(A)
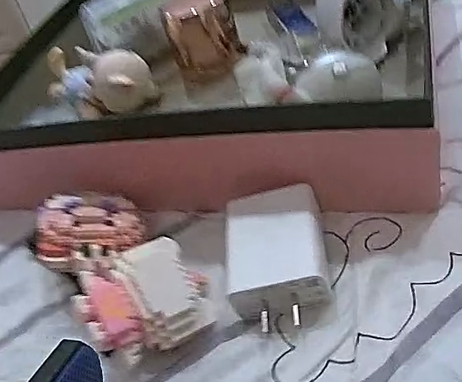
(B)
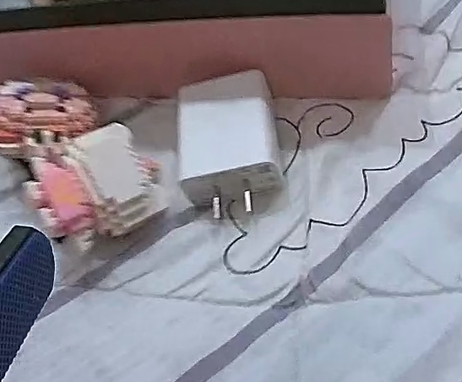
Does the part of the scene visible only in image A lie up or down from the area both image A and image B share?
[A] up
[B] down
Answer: A
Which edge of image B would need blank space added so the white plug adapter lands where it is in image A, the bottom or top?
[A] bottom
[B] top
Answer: B
